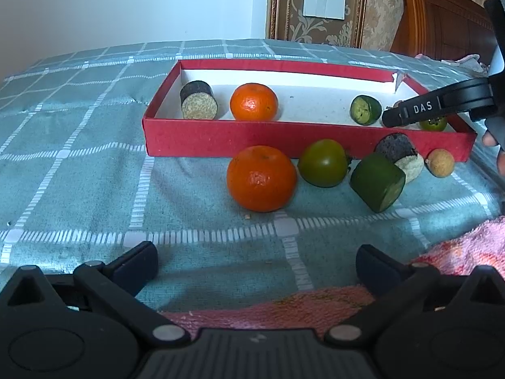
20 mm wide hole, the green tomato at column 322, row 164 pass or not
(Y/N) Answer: N
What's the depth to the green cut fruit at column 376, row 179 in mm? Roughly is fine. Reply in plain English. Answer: The photo places the green cut fruit at column 376, row 179 at a depth of 185 mm.
